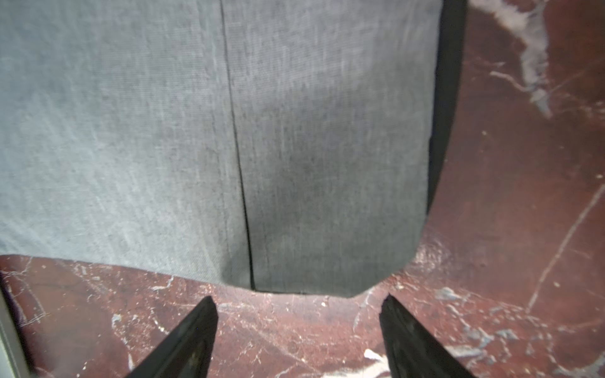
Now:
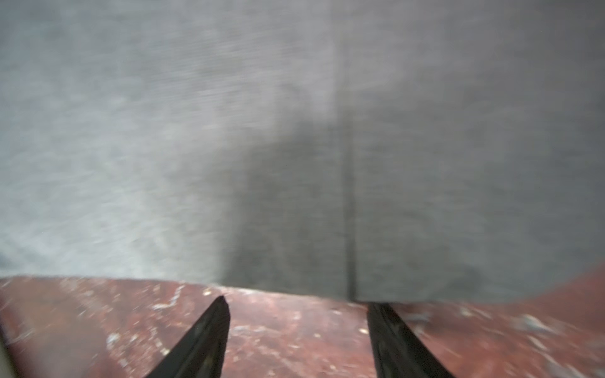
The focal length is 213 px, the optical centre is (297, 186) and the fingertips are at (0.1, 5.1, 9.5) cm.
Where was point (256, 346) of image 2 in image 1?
[237, 320]
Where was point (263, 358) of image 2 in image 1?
[243, 331]
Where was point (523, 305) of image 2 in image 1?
[441, 279]
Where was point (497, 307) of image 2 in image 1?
[423, 281]
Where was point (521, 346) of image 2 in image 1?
[442, 312]
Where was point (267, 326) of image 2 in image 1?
[247, 303]
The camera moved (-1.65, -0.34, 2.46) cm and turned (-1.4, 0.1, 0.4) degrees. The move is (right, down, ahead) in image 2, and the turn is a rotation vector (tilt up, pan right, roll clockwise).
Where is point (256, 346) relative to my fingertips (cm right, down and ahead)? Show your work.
Same point in image 1: (237, 320)
Lens distortion: small
Corrected for the turn = (237, 320) rotated by (1.4, -0.1, -0.4) degrees = (238, 313)
Shift in y = 313 - 346 = -33 px
Pixels from centre = 313 - 186 = 127 px
Depth = (focal length · move down - pixels from centre · move ahead) / shift = (213 · (-0.34) - 127 · 2.46) / (-33) = (-72.42 - 312.42) / (-33) = -384.84 / (-33) = 11.7 cm
Right of the camera ≈ -2.3 cm
Down from the camera ≈ 8.2 cm
From the fingertips = (right, down, depth) - fingertips = (-2.3, 8.2, 11.7) - (0.1, 5.1, 9.5) = (-2.4, 3.1, 2.2) cm
Between the fingers? no
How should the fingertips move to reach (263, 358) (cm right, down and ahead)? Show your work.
Same point in image 1: (243, 331)
Lens distortion: small
Corrected for the turn = (243, 331) rotated by (1.4, -0.1, -0.4) degrees = (244, 324)
Shift in y = 324 - 358 = -34 px
Pixels from centre = 324 - 186 = 138 px
Depth = (focal length · move down - pixels from centre · move ahead) / shift = (213 · (-0.34) - 138 · 2.46) / (-34) = (-72.42 - 339.48) / (-34) = -411.9 / (-34) = 12.1 cm
Right of the camera ≈ -2.0 cm
Down from the camera ≈ 9.1 cm
From the fingertips = (right, down, depth) - fingertips = (-2.0, 9.1, 12.1) - (0.1, 5.1, 9.5) = (-2.1, 4.0, 2.6) cm
Between the fingers? no
